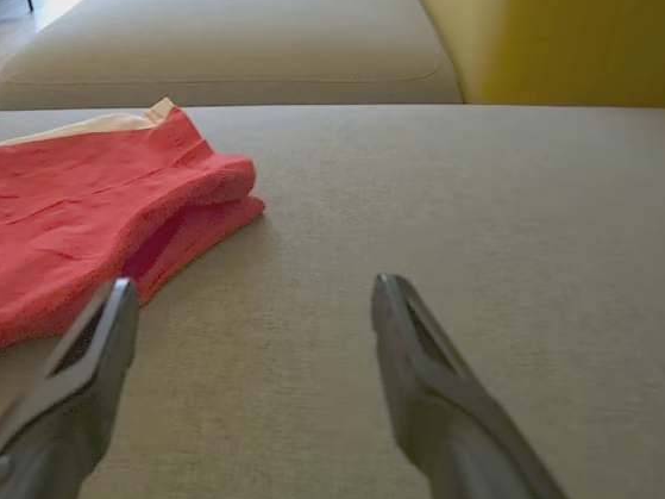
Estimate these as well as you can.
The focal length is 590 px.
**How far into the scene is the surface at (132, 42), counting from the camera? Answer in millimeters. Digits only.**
666

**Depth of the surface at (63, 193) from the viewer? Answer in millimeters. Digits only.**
301

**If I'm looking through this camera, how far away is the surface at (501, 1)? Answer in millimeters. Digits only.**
622

